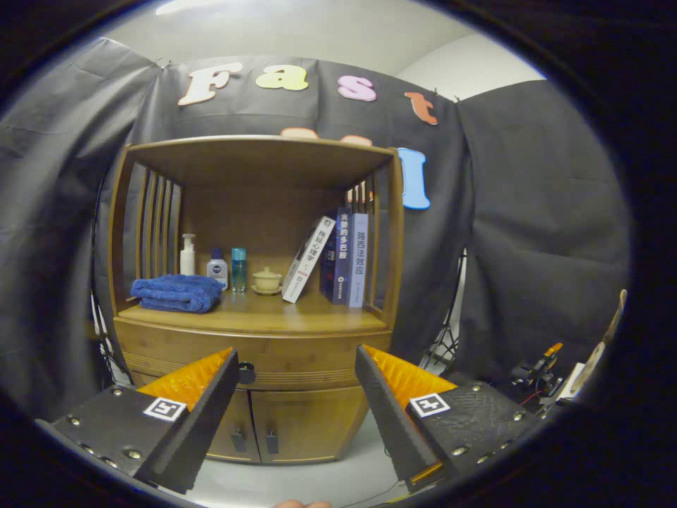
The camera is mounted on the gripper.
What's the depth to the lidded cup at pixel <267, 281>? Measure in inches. 23.0 inches from the camera.
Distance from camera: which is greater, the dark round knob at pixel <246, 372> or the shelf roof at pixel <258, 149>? the shelf roof
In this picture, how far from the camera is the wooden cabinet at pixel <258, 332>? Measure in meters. It's about 0.350 meters away.
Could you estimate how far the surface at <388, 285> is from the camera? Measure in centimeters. 43.1 centimeters or so.
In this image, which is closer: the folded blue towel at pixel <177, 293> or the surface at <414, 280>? I'd say the folded blue towel at pixel <177, 293>.
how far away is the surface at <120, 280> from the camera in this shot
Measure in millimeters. I'd say 286 millimeters.
